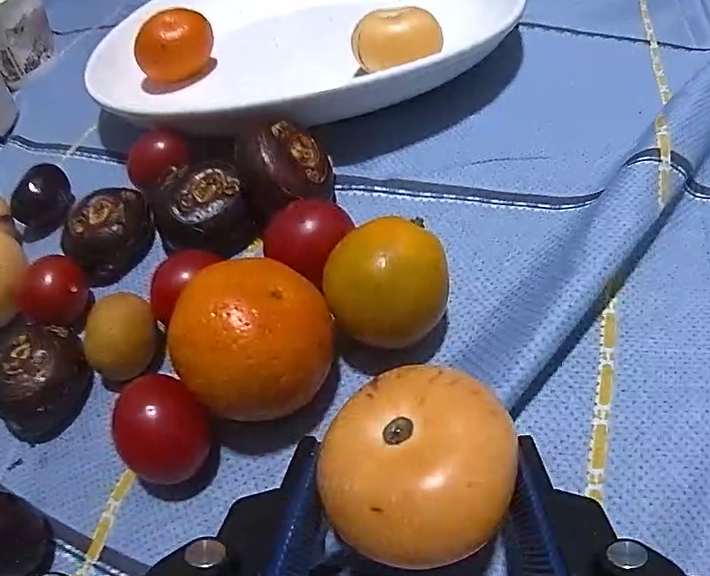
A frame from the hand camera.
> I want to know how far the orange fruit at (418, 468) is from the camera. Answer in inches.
approximately 3.8 inches
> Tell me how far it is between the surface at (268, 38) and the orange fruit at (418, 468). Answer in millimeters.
approximately 297 millimeters
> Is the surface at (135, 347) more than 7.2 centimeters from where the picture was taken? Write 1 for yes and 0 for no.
1
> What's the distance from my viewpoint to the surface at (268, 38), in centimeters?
approximately 31.4 centimeters
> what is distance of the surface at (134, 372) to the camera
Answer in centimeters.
approximately 16.9 centimeters
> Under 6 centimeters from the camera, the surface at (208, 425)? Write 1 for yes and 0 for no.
0
